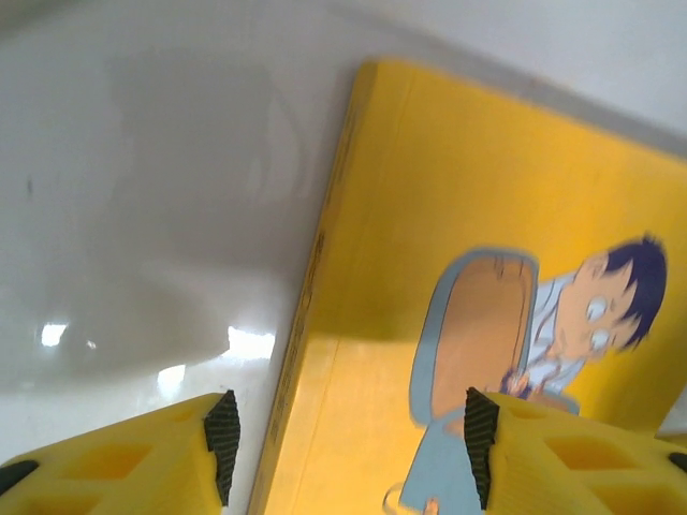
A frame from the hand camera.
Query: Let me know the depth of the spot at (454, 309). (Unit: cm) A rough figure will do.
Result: around 11 cm
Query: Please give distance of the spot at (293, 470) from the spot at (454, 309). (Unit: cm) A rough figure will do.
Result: around 6 cm
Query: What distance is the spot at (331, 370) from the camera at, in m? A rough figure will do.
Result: around 0.10 m
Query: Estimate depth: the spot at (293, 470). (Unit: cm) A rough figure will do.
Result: around 11 cm
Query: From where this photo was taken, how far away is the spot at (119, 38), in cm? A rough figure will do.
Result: around 8 cm
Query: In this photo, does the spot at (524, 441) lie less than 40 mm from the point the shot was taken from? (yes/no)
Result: no
